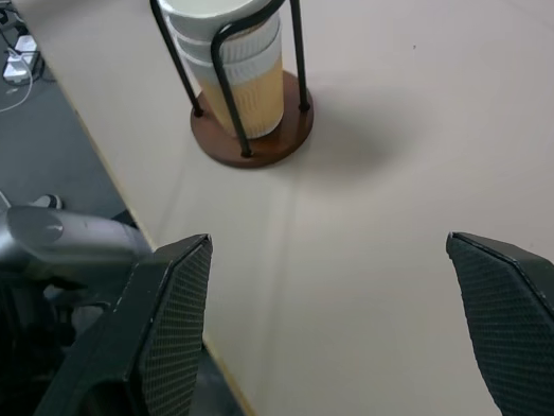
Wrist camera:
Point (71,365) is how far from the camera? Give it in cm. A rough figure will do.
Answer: ~6 cm
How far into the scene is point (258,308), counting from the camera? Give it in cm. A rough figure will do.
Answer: ~28 cm
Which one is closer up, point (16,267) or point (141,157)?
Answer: point (141,157)
